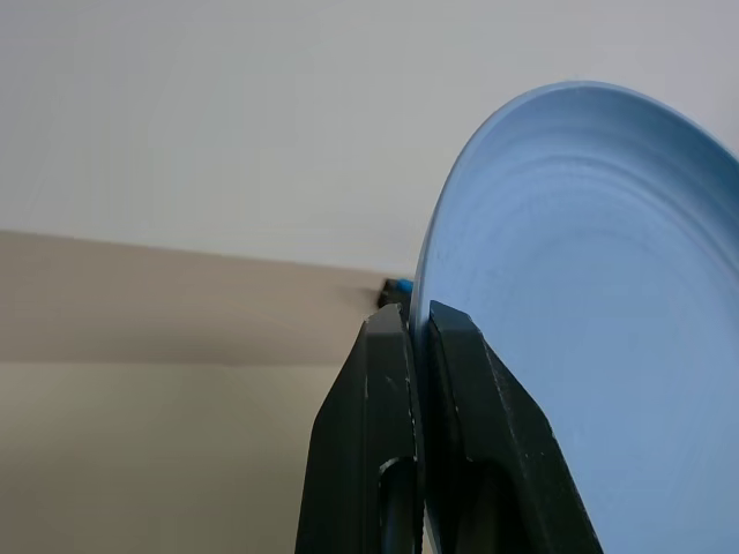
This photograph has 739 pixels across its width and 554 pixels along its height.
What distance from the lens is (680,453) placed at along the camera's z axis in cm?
14.1

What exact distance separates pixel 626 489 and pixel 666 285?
0.266ft

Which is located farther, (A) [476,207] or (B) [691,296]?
(B) [691,296]

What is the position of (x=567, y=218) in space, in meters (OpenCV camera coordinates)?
(0.067, -0.020, 0.153)

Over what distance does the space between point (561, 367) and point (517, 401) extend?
0.073 metres

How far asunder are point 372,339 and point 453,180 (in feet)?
0.174

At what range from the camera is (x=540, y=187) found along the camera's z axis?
149mm

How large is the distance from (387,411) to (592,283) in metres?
0.114

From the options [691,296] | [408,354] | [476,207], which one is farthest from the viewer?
[691,296]

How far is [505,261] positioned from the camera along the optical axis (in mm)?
134

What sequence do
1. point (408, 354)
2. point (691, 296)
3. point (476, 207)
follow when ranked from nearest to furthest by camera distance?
point (408, 354)
point (476, 207)
point (691, 296)

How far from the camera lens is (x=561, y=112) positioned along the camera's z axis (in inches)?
5.88

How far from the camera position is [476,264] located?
0.415 ft

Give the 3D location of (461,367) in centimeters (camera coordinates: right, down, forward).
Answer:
(1.4, 1.4, 7.1)

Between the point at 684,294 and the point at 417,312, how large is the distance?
5.54 inches

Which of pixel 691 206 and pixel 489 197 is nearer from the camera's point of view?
pixel 489 197

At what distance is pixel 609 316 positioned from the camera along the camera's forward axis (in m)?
0.149

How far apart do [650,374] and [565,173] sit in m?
0.073

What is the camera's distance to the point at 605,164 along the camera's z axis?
16.6cm

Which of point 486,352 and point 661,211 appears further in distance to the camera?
point 661,211

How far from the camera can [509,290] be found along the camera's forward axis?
0.434ft

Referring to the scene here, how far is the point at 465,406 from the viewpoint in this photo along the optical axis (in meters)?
0.065

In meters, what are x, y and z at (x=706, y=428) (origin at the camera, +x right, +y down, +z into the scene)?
(0.112, 0.050, 0.150)
